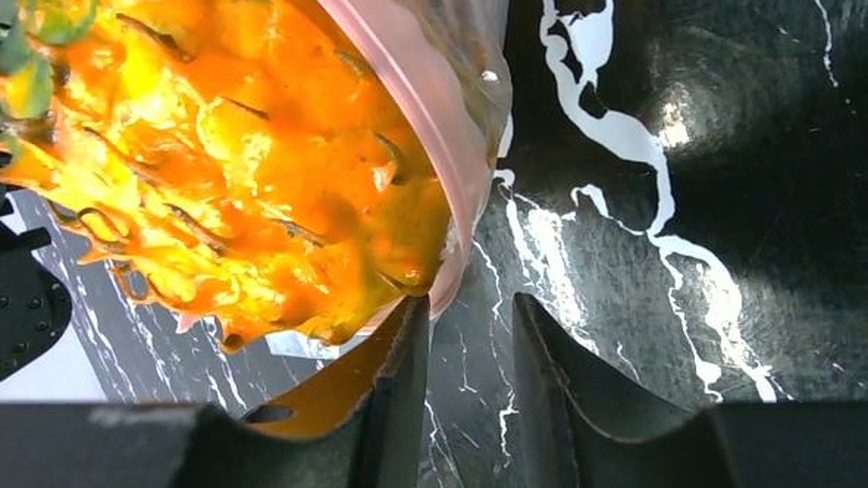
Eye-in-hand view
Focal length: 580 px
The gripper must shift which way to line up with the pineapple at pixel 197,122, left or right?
left
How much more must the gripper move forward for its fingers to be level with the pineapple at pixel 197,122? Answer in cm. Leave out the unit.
0.6
